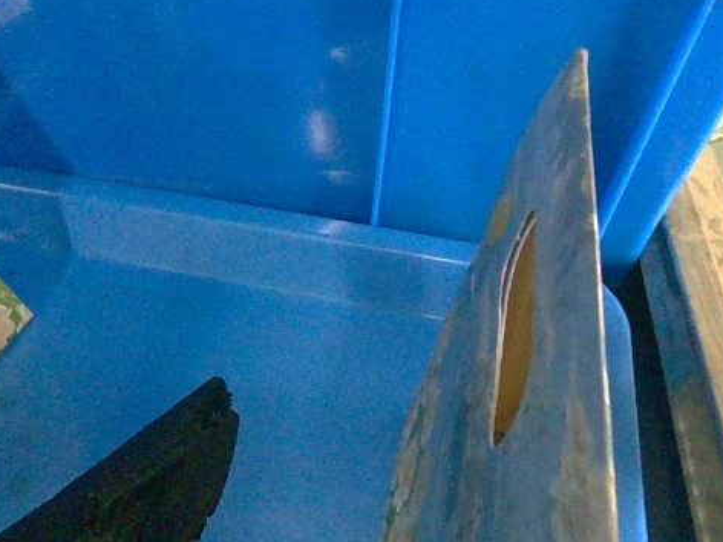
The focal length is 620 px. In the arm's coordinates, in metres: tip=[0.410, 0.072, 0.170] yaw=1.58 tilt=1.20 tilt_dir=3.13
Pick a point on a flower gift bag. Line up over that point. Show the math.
Flower gift bag: pixel (504, 449)
Spot straight below the gripper: (483, 419)
Offset right in the picture: about 0.001 m
Offset up in the picture: about -0.010 m
Picture right, in the arm's axes = (cos(yaw), sin(yaw)) = (cos(1.58), sin(1.58)) = (-0.009, 1.000)
Picture up, in the arm's axes = (-sin(yaw), cos(yaw)) = (-1.000, -0.009)
Move = offset right * picture right + offset up * picture up = 0.001 * (-0.009, 1.000) + (-0.010) * (-1.000, -0.009) = (0.010, 0.001) m
New position = tip + move = (0.410, 0.072) + (0.010, 0.001) = (0.420, 0.073) m
Length of the move = sqrt(0.010^2 + 0.001^2) = 0.010 m
Lined up before moving (within 0.02 m)? 0.010 < 0.02, so yes
